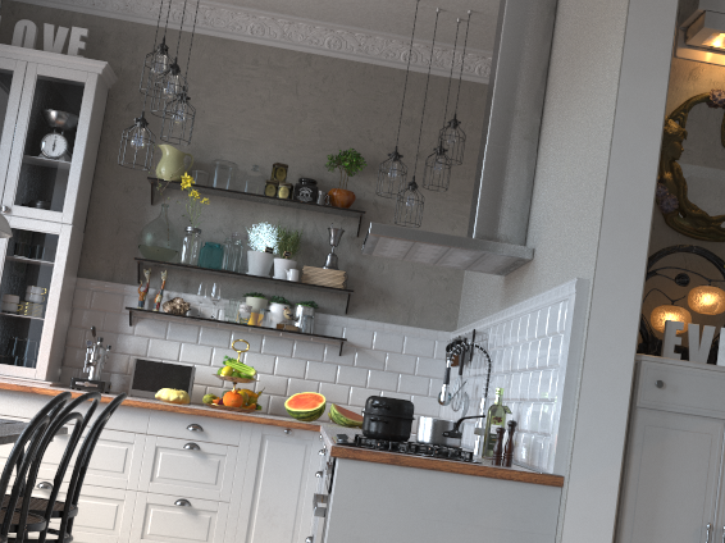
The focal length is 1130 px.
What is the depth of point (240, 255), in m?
6.934
